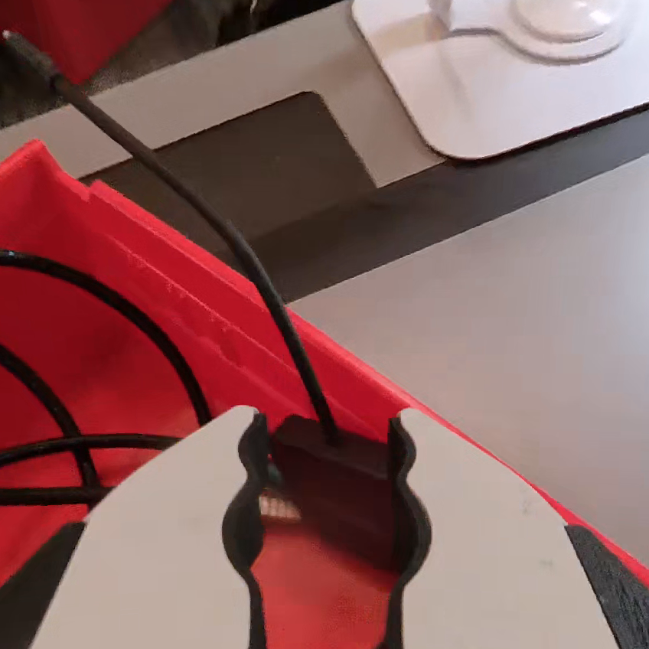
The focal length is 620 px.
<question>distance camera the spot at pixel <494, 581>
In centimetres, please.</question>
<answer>7.8 centimetres.</answer>
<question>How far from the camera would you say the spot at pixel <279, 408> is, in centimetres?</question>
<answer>24.7 centimetres.</answer>
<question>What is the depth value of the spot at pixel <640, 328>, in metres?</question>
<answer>0.302 metres.</answer>
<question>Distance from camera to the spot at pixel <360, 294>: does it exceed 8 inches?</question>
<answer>Yes.</answer>
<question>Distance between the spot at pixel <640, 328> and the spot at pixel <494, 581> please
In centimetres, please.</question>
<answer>26.1 centimetres.</answer>
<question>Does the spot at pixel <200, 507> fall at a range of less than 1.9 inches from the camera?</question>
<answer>No.</answer>
